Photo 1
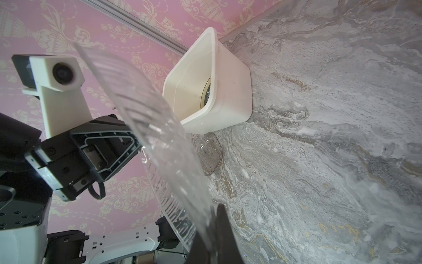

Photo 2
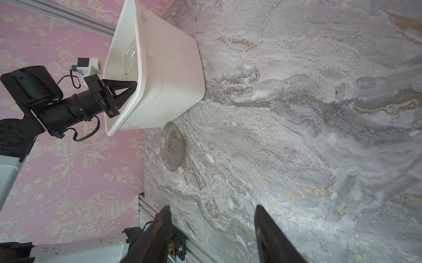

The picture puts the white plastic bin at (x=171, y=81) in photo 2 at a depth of 33 cm.
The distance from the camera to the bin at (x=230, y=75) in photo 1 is 40 cm.
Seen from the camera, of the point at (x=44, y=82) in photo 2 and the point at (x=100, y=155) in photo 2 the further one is the point at (x=100, y=155) in photo 2.
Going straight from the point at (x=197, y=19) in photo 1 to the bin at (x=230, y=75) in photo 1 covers 38 cm.
